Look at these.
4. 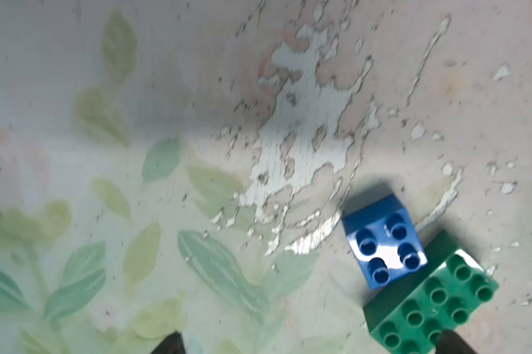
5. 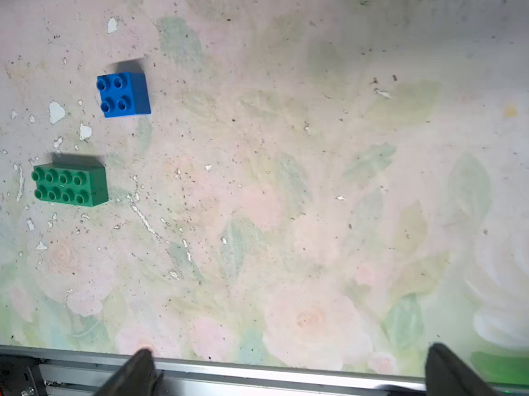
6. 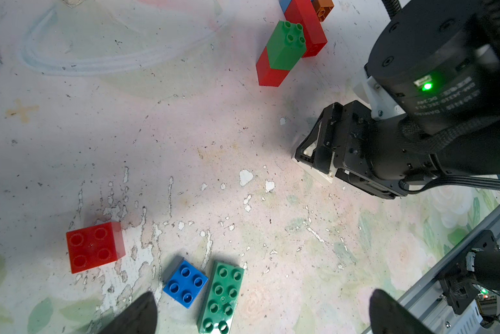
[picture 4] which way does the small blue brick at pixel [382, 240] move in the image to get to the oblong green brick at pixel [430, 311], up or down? down
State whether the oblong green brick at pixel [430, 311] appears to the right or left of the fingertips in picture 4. right
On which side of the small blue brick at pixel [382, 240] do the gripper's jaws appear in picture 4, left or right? left
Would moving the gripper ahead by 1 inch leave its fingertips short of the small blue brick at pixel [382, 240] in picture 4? yes
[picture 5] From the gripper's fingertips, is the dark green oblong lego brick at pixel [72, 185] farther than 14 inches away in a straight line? no
